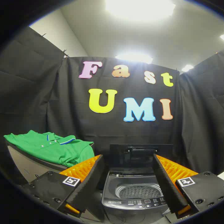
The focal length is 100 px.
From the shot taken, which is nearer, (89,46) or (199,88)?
(199,88)

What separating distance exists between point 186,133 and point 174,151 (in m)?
0.311

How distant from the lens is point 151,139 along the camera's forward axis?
3.366 ft

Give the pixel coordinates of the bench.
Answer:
[29, 165]

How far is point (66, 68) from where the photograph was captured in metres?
1.120

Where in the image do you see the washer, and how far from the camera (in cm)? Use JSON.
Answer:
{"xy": [133, 190], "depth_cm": 40.9}

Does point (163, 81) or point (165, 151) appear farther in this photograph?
point (163, 81)

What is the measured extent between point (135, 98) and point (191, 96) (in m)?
0.746

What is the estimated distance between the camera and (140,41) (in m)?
1.829

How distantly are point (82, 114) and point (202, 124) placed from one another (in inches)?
51.30

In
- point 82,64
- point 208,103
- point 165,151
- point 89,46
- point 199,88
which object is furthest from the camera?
point 89,46

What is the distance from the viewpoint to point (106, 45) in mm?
2140

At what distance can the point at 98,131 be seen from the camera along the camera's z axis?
3.450ft

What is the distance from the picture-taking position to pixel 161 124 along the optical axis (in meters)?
1.064

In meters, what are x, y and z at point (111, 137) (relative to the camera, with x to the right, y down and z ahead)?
(-0.008, 0.306, 1.037)

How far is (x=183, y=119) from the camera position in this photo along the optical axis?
976 mm

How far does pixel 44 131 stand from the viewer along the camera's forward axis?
89.9 cm

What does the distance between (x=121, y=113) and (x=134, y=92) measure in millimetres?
347

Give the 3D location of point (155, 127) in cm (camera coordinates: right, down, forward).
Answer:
(47.9, 19.8, 105.7)
